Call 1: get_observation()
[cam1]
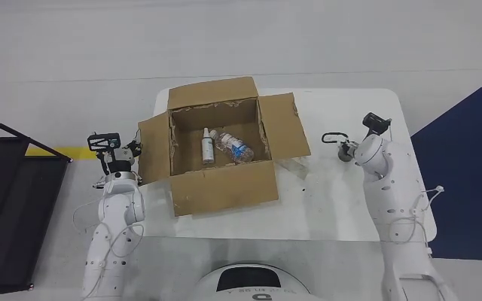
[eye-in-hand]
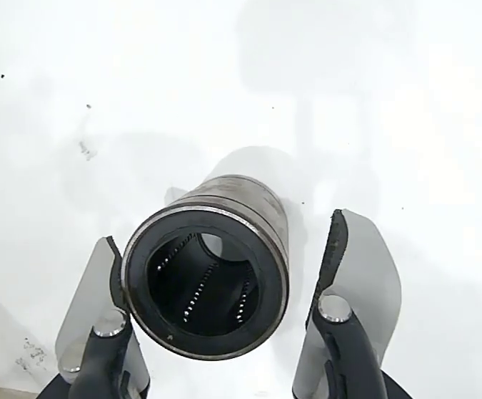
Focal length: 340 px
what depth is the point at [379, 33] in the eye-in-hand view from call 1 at Its depth is about 14.8 cm.
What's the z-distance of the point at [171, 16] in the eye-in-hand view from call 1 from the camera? Roughly 15.9 cm from the viewpoint.
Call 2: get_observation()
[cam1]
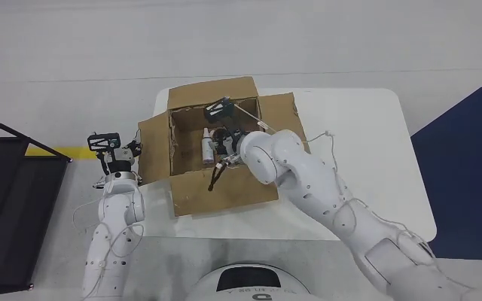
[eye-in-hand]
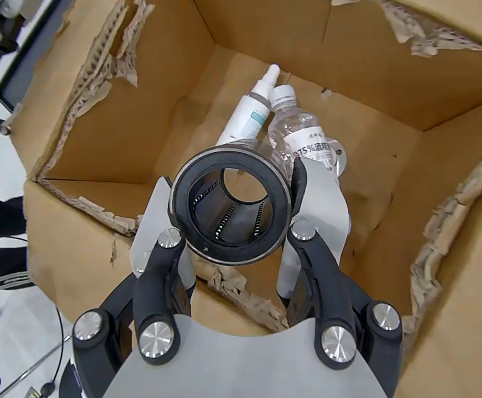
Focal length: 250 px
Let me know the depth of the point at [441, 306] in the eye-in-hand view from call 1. About 16.3 cm from the camera.
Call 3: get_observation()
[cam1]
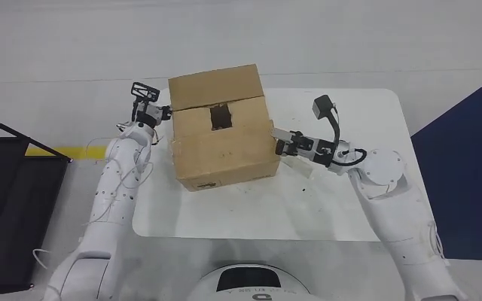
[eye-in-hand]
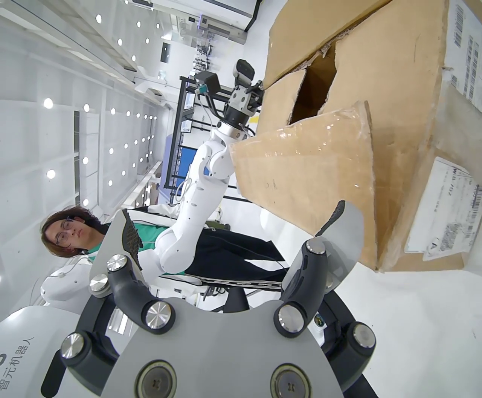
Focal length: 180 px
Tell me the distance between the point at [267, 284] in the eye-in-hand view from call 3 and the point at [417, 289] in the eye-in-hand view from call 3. That's roughly 93.7 cm.
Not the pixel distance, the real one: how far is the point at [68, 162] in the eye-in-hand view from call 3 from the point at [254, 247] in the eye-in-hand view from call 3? Roughly 496.9 cm.
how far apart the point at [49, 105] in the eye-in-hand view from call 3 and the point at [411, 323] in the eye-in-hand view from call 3 The distance is about 529.1 cm.
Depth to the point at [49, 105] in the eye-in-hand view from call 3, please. Approximately 334.7 cm.
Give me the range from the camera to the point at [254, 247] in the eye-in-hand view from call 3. About 112.4 cm from the camera.
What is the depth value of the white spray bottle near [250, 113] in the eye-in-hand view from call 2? 27.8 cm or so.
